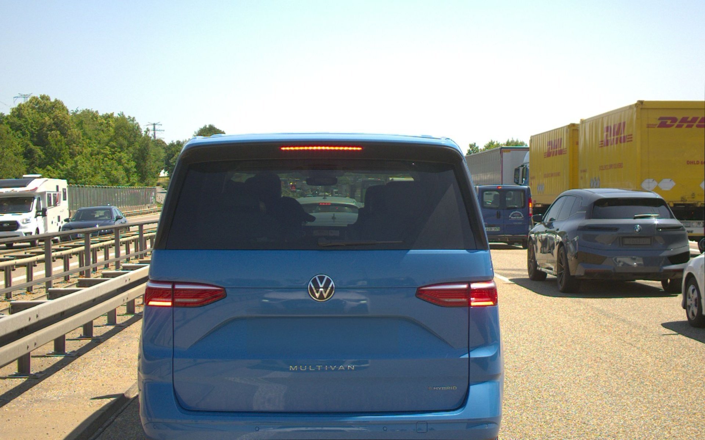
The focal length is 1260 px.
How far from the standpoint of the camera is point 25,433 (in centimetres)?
776

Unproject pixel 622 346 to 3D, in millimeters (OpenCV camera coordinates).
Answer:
(2839, 1358, 13088)

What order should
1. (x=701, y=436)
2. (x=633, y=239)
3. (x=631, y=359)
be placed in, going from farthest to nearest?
1. (x=633, y=239)
2. (x=631, y=359)
3. (x=701, y=436)

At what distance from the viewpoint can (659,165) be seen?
1288 inches

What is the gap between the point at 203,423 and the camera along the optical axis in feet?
20.0

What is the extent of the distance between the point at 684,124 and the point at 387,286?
28.1m

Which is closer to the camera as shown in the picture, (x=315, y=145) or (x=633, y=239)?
(x=315, y=145)

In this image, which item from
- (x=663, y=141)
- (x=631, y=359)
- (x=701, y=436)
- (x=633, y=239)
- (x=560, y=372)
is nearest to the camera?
(x=701, y=436)

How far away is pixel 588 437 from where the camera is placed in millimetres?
8237

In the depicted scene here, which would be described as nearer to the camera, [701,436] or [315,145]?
[315,145]

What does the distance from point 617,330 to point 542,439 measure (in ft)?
22.7

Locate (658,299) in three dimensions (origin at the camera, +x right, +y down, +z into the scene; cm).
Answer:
(471, 127, 1925)

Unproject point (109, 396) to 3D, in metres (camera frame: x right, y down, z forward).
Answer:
(-1.77, 1.32, 9.27)

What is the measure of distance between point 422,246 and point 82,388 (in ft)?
14.5

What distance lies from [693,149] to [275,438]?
28423 mm

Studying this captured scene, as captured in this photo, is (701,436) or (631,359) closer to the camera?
(701,436)

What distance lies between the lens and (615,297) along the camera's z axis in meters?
19.5

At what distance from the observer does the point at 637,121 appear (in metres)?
33.7

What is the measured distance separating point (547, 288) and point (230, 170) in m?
15.5

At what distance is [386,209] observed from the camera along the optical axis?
618 cm

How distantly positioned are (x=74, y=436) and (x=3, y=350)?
77 centimetres

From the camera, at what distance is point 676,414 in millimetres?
9057

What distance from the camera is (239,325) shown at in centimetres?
605
